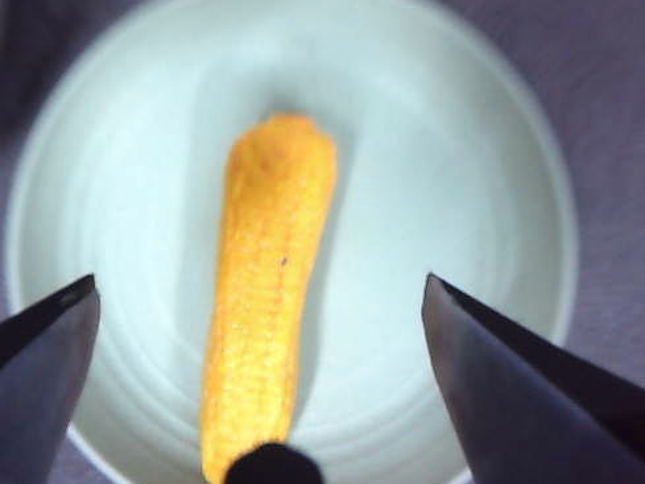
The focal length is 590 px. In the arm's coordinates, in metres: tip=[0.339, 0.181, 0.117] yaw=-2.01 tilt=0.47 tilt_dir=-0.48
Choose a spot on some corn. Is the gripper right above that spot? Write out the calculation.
Corn: pixel (281, 166)
Where the gripper would land: (257, 271)
Gap right in the image: about 0.008 m
Gap up in the image: about 0.036 m
Image right, in the arm's axes = (cos(yaw), sin(yaw)) = (cos(-2.01), sin(-2.01)) = (-0.425, -0.905)
Image up, in the arm's axes = (-sin(yaw), cos(yaw)) = (0.905, -0.425)
Move = gap right * image right + gap up * image up = 0.008 * (-0.425, -0.905) + 0.036 * (0.905, -0.425) = (0.029, -0.023) m
Target = tip + move = (0.339, 0.181) + (0.029, -0.023) = (0.368, 0.158) m
Length of the move = sqrt(0.029^2 + (-0.023)^2) = 0.037 m
Lined up (within 0.02 m)? 0.037 >= 0.02, so no
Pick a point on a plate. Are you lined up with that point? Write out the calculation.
Plate: pixel (454, 190)
Where the gripper would land: (257, 271)
Gap right in the image: about 0.077 m
Gap up in the image: about 0.032 m
Image right, in the arm's axes = (cos(yaw), sin(yaw)) = (cos(-2.01), sin(-2.01)) = (-0.425, -0.905)
Image up, in the arm's axes = (-sin(yaw), cos(yaw)) = (0.905, -0.425)
Move = gap right * image right + gap up * image up = 0.077 * (-0.425, -0.905) + 0.032 * (0.905, -0.425) = (-0.004, -0.083) m
Target = tip + move = (0.339, 0.181) + (-0.004, -0.083) = (0.335, 0.098) m
Length of the move = sqrt((-0.004)^2 + (-0.083)^2) = 0.083 m
Lined up (within 0.02 m)? 0.083 >= 0.02, so no
